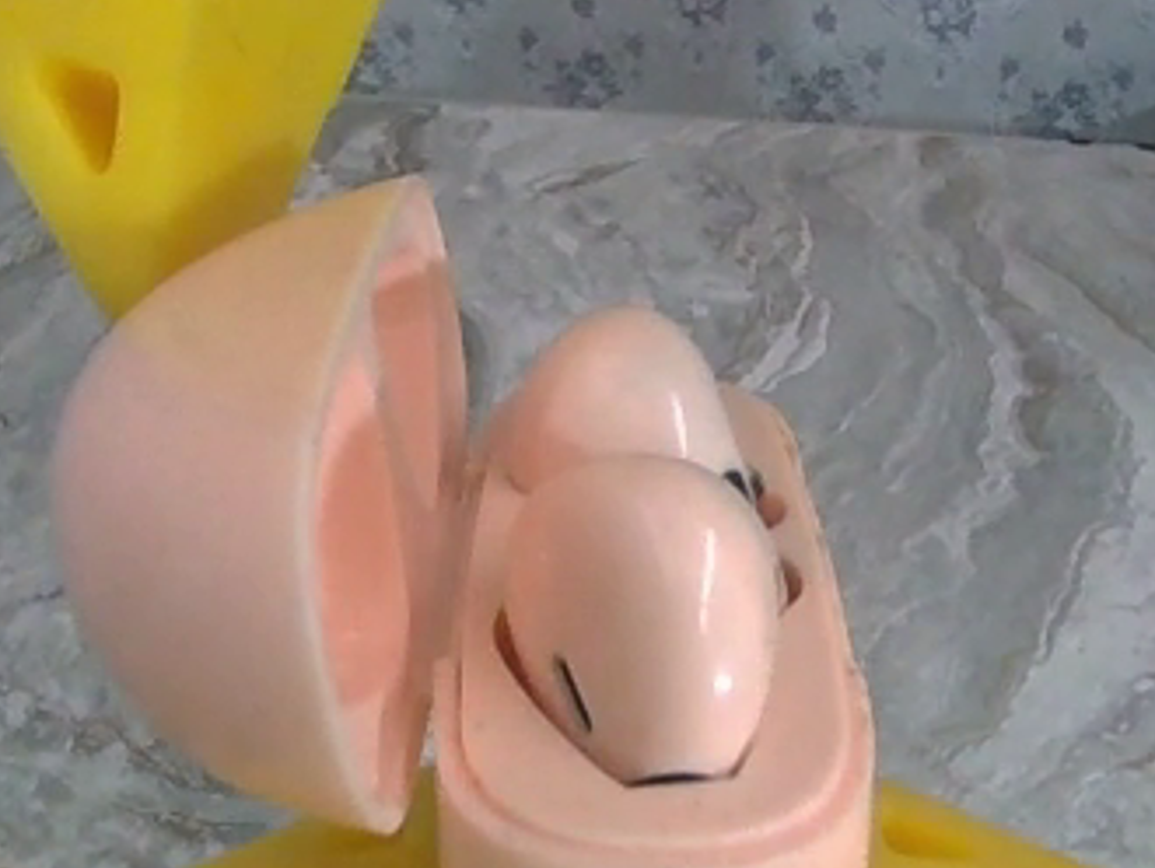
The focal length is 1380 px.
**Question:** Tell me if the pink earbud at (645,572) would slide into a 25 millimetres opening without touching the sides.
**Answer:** Yep

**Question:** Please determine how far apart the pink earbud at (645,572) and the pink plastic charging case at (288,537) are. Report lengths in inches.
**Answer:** 0.6 inches

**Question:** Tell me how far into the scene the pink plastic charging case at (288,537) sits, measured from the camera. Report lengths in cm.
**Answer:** 5.3 centimetres

